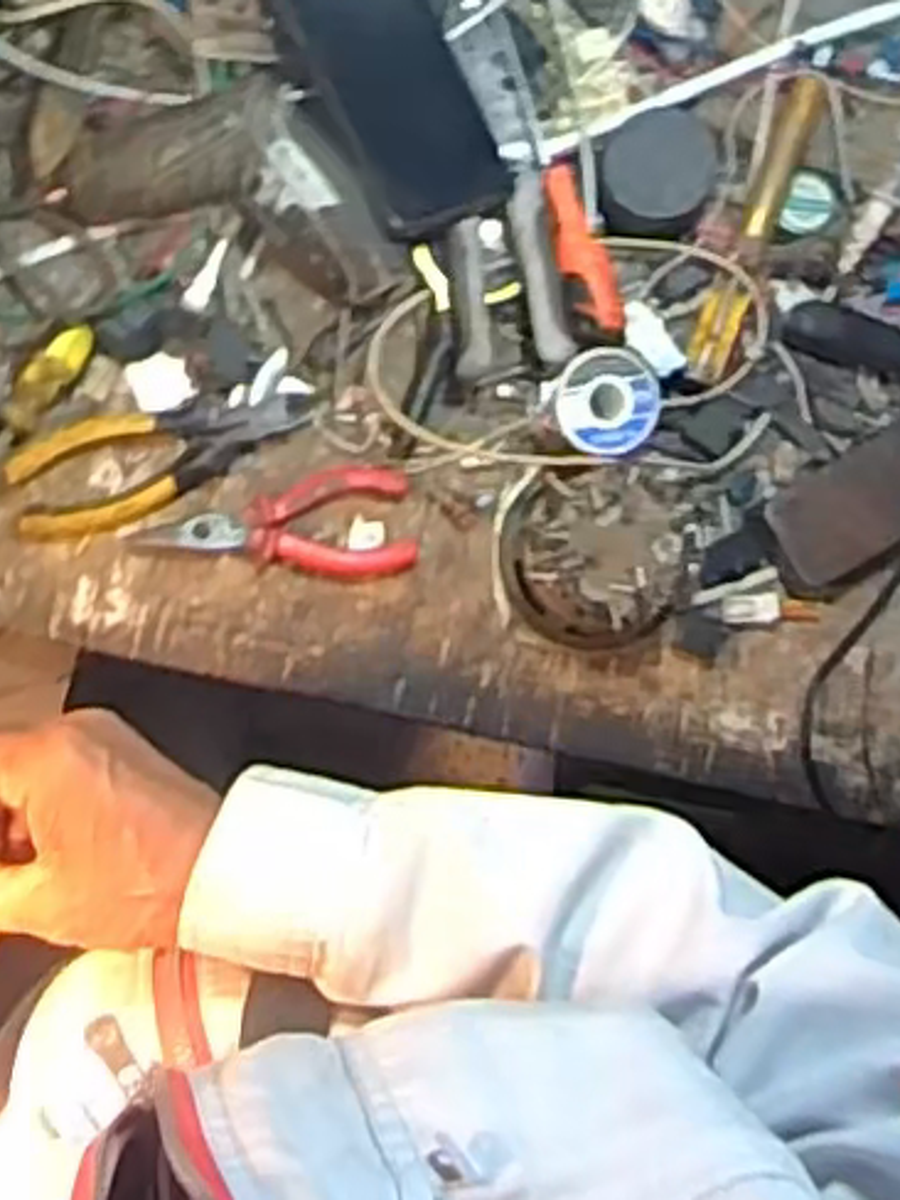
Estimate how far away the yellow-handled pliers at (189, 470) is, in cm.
74.2
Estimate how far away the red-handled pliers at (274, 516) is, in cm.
75.2
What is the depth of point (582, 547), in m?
0.714
